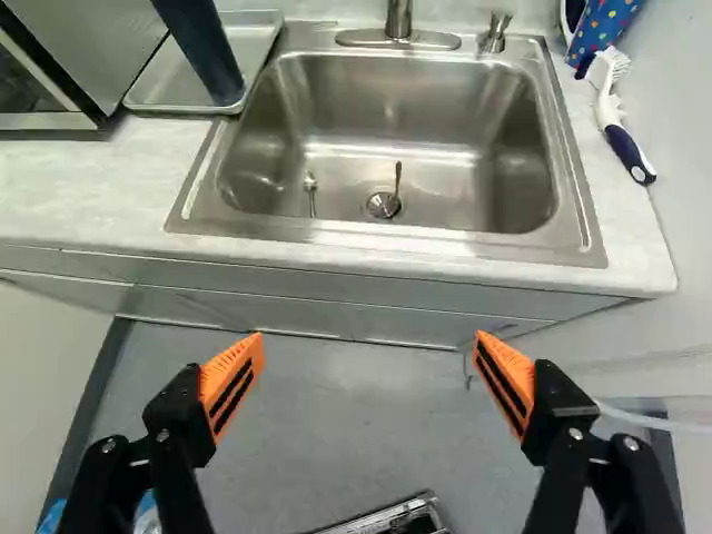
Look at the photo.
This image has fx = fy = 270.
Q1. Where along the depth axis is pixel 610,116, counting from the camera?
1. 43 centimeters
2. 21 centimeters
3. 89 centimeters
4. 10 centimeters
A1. 1

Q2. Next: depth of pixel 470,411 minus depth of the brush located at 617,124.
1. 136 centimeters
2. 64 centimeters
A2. 2

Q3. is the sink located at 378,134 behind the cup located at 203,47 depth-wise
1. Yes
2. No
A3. 1

